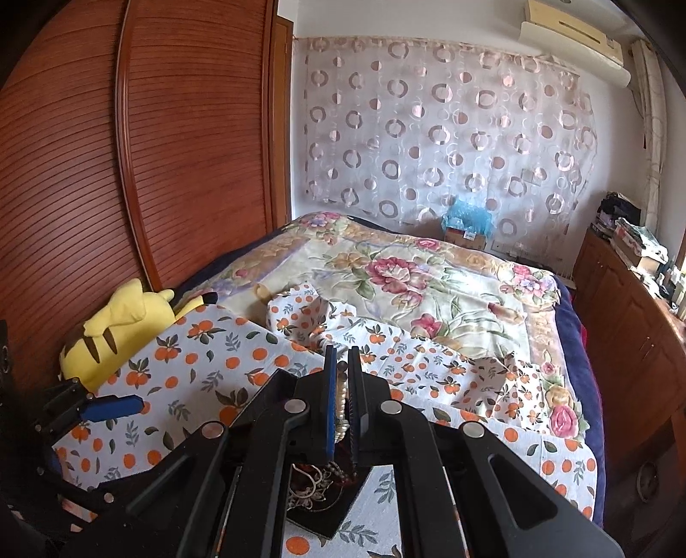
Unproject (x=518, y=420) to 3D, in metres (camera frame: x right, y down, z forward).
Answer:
(0.426, 0.314, 0.474)

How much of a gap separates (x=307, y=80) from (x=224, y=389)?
7.292ft

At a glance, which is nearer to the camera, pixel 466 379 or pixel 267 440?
pixel 267 440

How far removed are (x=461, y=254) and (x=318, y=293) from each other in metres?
0.722

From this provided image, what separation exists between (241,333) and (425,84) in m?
1.894

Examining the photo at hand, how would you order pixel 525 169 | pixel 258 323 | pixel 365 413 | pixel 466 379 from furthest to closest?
1. pixel 525 169
2. pixel 258 323
3. pixel 466 379
4. pixel 365 413

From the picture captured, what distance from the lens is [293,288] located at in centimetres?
86.2

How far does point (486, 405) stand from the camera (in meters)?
0.495

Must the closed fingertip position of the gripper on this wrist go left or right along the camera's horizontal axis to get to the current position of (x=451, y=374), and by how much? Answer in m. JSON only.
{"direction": "right", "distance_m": 0.280}

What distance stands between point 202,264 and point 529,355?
1.250 metres

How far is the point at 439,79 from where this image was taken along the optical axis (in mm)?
1271

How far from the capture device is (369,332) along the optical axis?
72.3 cm

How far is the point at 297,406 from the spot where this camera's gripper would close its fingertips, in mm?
54

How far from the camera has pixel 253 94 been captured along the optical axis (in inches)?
34.38

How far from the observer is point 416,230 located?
1961 mm

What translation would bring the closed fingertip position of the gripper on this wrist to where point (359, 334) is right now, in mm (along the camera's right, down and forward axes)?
(46, 85, 578)

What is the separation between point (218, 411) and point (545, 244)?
2.098 m

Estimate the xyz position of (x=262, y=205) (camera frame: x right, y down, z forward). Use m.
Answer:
(-0.391, -0.414, 1.215)

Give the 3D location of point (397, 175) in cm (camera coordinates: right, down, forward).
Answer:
(41.3, -83.9, 179.7)

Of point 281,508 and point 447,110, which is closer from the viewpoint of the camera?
point 281,508

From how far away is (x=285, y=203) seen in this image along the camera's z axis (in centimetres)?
215.9

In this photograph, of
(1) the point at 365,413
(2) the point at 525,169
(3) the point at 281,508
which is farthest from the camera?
(2) the point at 525,169

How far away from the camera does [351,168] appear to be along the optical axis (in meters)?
1.909

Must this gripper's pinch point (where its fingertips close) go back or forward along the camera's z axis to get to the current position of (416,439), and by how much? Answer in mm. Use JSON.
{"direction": "back", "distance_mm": 67}

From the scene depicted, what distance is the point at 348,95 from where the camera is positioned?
5.181ft

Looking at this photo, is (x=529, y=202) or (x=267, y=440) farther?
(x=529, y=202)

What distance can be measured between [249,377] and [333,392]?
0.261 meters
